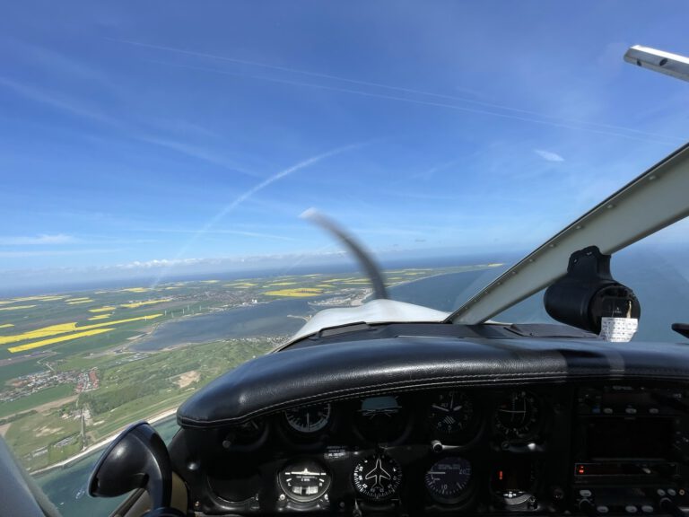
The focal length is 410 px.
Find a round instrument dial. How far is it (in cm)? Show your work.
Location: (304, 480)
Endpoints: (279, 481), (329, 480)
Apparent size = √((329 - 279)² + (481 - 480)²) = 50 px
True size ≈ 7.0 cm
Depth = focal length × true size / apparent size = 410 × 7.0 / 50 = 57.4 cm
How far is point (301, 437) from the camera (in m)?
0.554
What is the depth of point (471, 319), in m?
0.797
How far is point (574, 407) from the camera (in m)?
0.536
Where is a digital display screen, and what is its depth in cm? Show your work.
Location: (629, 438)
Endpoints: (587, 439), (671, 436)
Apparent size = √((671 - 587)² + (439 - 436)²) = 84 px
True size ≈ 11.3 cm
Depth = focal length × true size / apparent size = 410 × 11.3 / 84 = 55.2 cm
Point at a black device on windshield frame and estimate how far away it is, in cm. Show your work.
Location: (589, 293)
Endpoints: (547, 288), (638, 300)
Apparent size = √((638 - 547)² + (300 - 288)²) = 92 px
True size ≈ 11.1 cm
Depth = focal length × true size / apparent size = 410 × 11.1 / 92 = 49.5 cm
